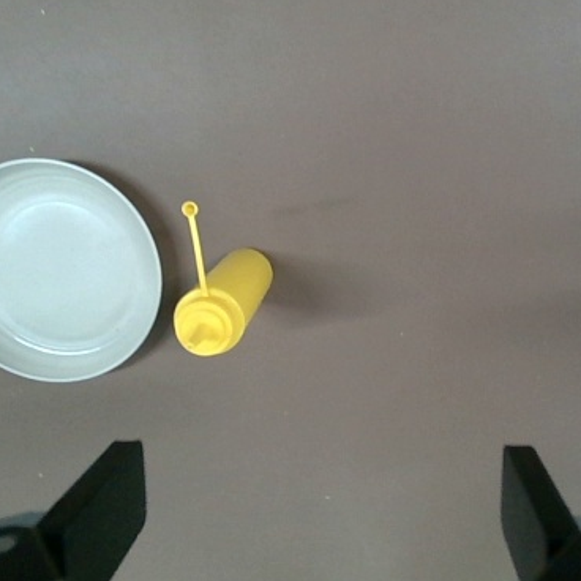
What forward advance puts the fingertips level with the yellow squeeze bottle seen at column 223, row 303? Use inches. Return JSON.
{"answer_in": 10}
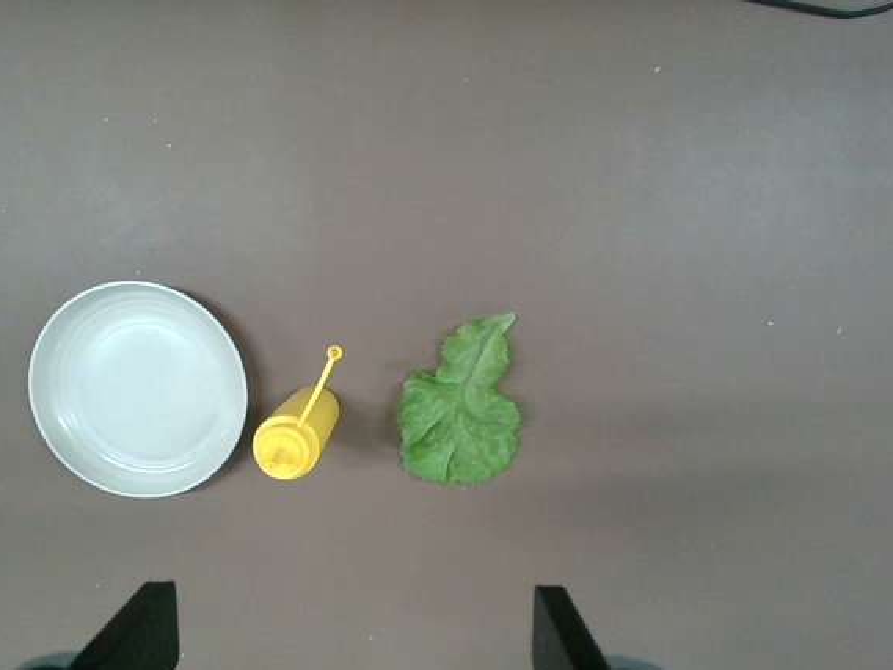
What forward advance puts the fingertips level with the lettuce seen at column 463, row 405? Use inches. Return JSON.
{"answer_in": 15}
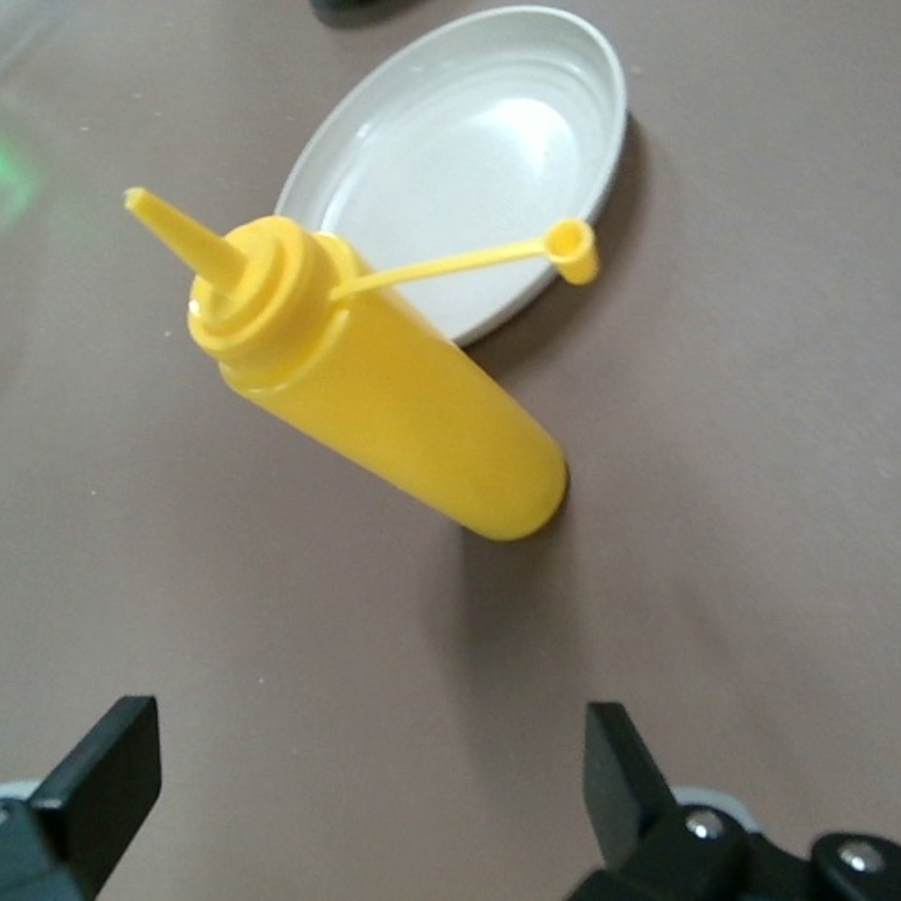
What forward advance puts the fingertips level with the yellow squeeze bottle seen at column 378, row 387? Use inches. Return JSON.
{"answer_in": 1}
